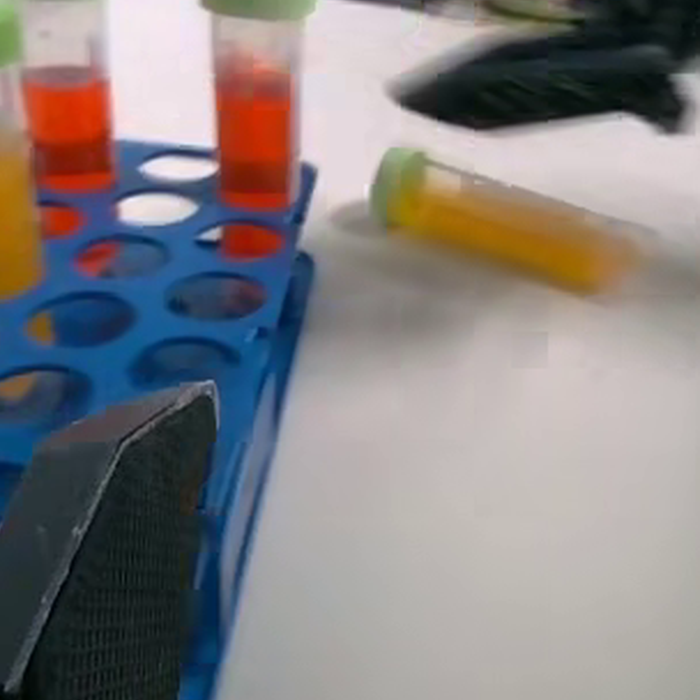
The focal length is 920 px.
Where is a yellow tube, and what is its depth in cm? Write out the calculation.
Pixel: (503, 219)
Edge pixels: (373, 179), (623, 271)
Size in the image = √((623 - 373)² + (271 - 179)²) = 266 px
Physical size ≈ 11.0 cm
Distance from the camera = focal length × physical size / size in the image = 920 × 11.0 / 266 = 38.0 cm
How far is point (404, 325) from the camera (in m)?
0.330
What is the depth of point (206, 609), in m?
0.199
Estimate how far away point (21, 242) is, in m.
0.248
